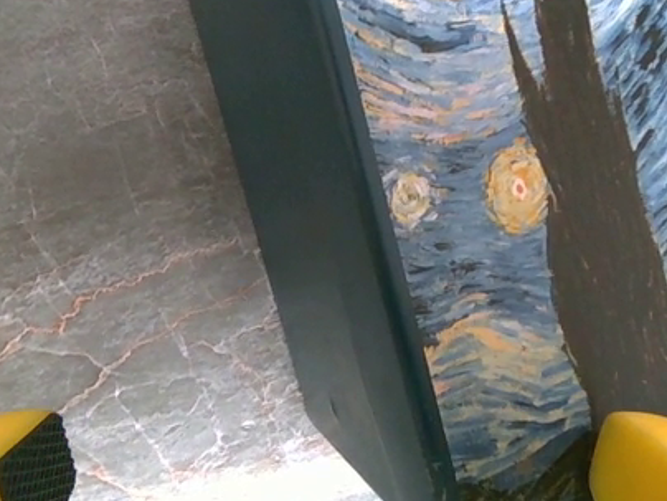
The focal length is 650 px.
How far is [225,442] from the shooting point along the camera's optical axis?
0.153m

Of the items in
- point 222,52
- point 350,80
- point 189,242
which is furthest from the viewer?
point 189,242

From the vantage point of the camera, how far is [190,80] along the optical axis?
138 mm

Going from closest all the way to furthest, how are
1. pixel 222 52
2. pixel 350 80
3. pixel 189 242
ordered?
pixel 350 80 < pixel 222 52 < pixel 189 242

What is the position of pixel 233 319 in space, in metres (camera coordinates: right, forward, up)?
(-0.023, 0.149, -0.016)

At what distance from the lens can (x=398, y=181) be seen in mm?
76

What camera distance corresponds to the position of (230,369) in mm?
151

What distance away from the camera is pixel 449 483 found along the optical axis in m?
0.085

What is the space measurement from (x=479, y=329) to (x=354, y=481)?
97 millimetres

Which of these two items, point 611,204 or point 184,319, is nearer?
point 611,204

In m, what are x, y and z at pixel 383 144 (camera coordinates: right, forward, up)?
(0.006, 0.075, 0.012)

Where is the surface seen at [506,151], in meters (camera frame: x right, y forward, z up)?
(0.022, 0.081, 0.013)

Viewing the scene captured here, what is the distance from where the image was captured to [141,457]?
0.146 metres

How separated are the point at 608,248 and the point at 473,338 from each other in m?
0.024

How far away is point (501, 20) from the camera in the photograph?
7.9 centimetres

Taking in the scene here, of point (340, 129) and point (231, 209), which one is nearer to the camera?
point (340, 129)

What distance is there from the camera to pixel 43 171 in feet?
0.427

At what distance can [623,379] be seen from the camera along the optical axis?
94mm

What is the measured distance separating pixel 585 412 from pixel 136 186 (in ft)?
0.316

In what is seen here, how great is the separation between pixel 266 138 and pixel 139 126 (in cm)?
3.9

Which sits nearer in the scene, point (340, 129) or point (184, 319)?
point (340, 129)

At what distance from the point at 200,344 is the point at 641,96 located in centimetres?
10.2

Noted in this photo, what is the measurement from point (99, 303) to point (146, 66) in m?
0.051
